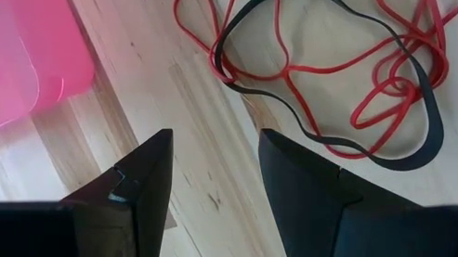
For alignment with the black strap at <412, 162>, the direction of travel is right.
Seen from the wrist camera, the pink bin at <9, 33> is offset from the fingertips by 16.7 centimeters left.
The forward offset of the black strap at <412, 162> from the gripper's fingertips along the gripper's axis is 5.4 centimeters.
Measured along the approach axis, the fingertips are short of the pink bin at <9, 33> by 15.8 centimeters.
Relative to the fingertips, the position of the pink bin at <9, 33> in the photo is higher.
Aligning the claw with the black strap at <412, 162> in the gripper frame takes 11.7 centimeters right and 4.3 centimeters down.
